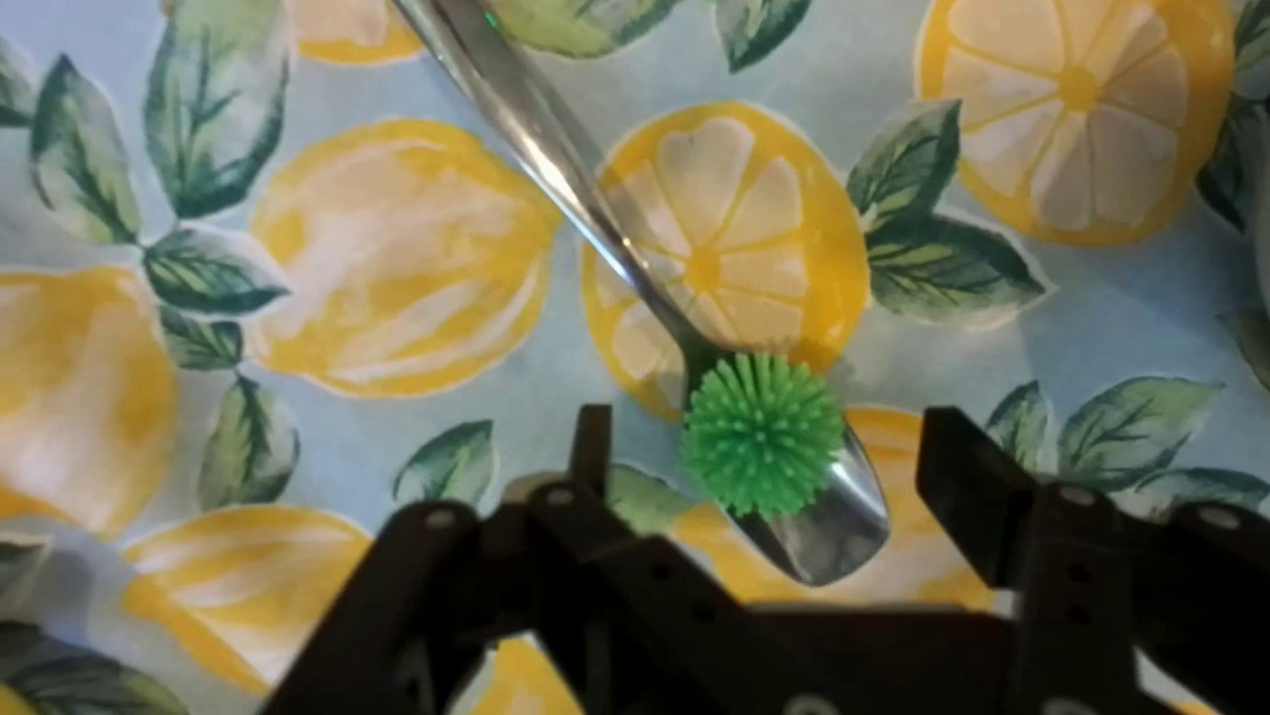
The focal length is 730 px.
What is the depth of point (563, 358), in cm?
18.8
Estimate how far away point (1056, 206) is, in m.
0.178
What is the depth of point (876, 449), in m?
0.194
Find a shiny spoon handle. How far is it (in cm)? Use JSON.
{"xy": [473, 43], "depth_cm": 17.0}
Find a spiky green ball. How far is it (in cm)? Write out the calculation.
Pixel: (765, 413)
Edge pixels: (734, 510), (786, 360)
Size in pixels = √((786 − 734)² + (510 − 360)²) = 159 px
Physical size ≈ 3.7 cm
Depth = focal length × physical size / size in pixels = 730 × 3.7 / 159 = 17.0 cm
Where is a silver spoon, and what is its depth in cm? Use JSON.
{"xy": [818, 542], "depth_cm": 19.4}
